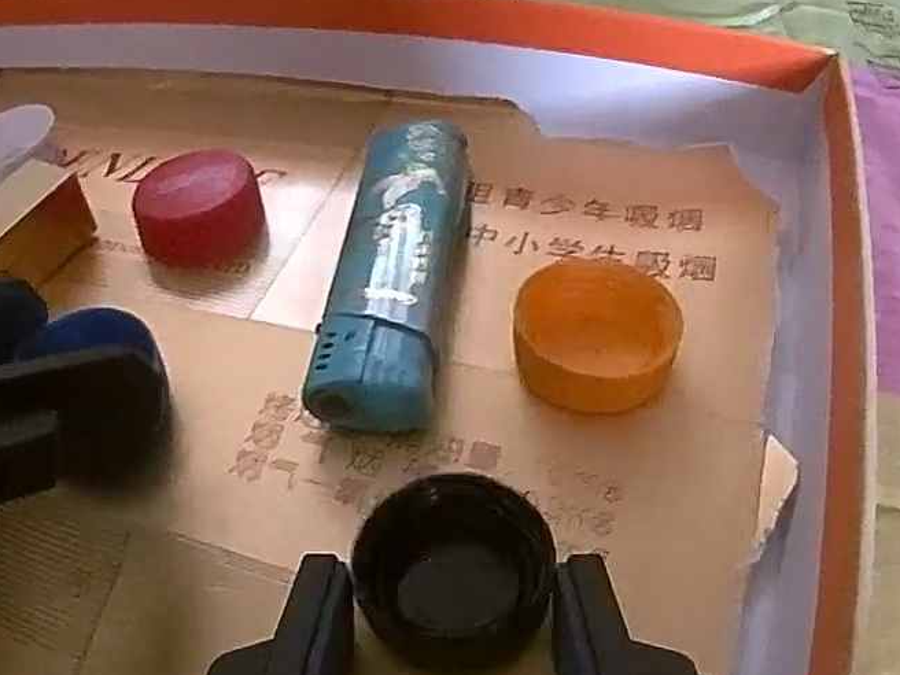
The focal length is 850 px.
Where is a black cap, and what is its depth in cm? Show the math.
Location: (454, 578)
Opposite edges: (429, 673), (473, 473)
Size in pixels = √((473 − 429)² + (673 − 473)²) = 205 px
Real size ≈ 3.1 cm
Depth = focal length × real size ÷ size in pixels = 850 × 3.1 ÷ 205 = 12.9 cm
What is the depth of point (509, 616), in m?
0.12
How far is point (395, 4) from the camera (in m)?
0.20
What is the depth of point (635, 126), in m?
0.20
